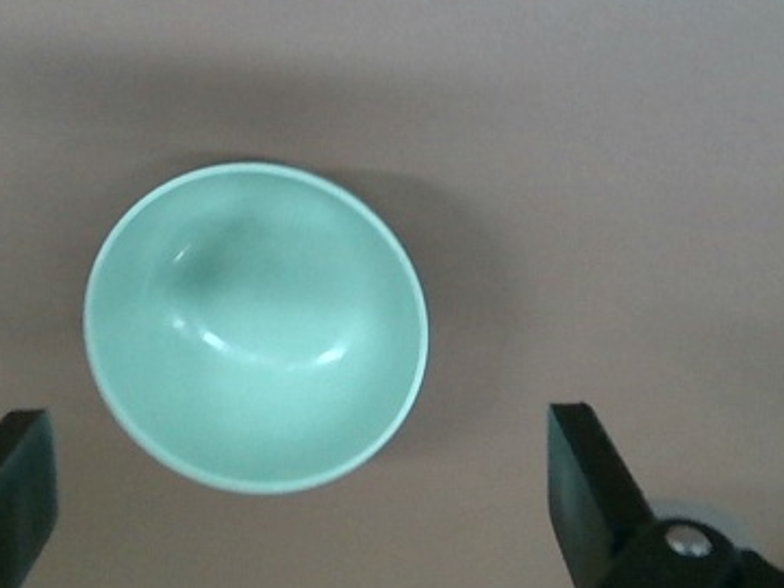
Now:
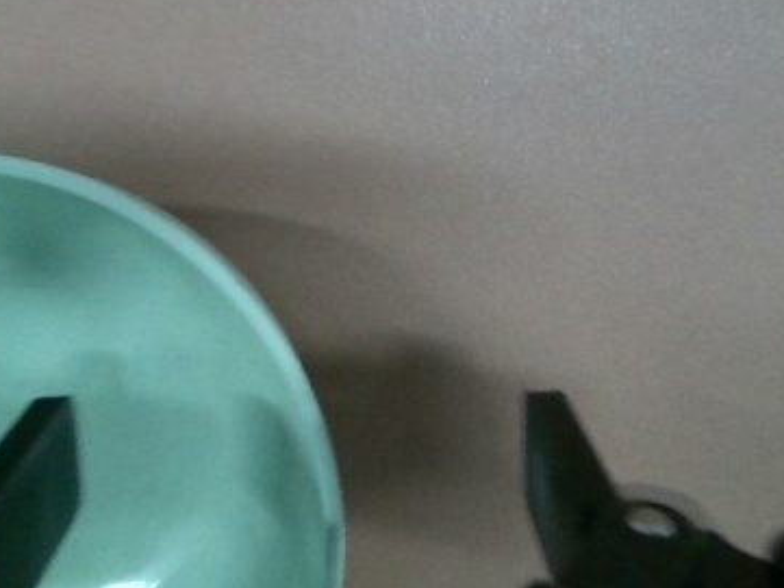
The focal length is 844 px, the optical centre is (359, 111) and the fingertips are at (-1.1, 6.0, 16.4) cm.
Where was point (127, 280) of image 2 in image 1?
[313, 204]
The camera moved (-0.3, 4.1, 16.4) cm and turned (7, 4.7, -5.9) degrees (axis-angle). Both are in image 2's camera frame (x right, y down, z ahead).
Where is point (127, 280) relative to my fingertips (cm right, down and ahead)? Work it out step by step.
Match in image 1: (313, 204)
Lens distortion: small
Without the rotation = (313, 204) rotated by (-7, -4.7, 5.9) degrees = (226, 302)
Disparity in x = 226 - 127 = 99 px
Pixels from centre = 226 - 359 = -133 px
Depth = (focal length · move right - pixels from centre · move ahead) / disparity = (844 · (-0.3) - (-133) · 16.4) / 99 = (-253.2 - (-2181.2)) / 99 = 1928 / 99 = 19.5 cm
Right of the camera = (x - centre x) · depth / focal length = (127 - 359) · 19.5 / 844 = -5.4 cm
Down from the camera = (y - centre y) · depth / focal length = (280 - 111) · 19.5 / 844 = 3.9 cm
From the fingertips = (right, down, depth) - fingertips = (-5.4, 3.9, 19.5) - (-1.1, 6.0, 16.4) = (-4.3, -2.1, 3.1) cm
Is that point where the fingertips would close? no
